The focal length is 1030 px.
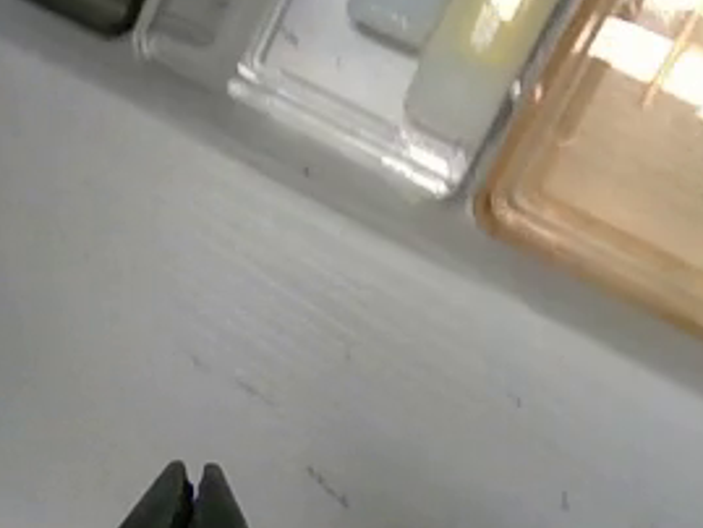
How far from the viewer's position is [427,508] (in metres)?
0.287

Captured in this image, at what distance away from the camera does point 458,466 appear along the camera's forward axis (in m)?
0.285

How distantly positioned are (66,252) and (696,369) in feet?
0.583

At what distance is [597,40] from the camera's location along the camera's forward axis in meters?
0.271

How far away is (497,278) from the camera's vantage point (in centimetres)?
28.0

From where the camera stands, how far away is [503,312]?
0.280 m

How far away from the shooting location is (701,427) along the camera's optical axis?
274mm

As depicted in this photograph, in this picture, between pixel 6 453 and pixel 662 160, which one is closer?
pixel 662 160

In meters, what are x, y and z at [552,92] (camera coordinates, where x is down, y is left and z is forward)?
(-0.042, -0.050, 0.271)

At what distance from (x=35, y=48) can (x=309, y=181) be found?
9.0cm

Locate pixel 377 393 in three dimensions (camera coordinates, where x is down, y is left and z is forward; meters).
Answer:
(0.036, -0.007, 0.287)

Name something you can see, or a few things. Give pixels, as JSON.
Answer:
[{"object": "clear bin", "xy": [301, 30]}]

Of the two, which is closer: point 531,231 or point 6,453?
point 531,231

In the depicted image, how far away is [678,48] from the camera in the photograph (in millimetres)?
268

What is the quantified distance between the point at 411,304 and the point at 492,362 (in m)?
0.027

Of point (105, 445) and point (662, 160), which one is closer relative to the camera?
point (662, 160)

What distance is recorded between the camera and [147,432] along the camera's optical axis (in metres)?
0.299
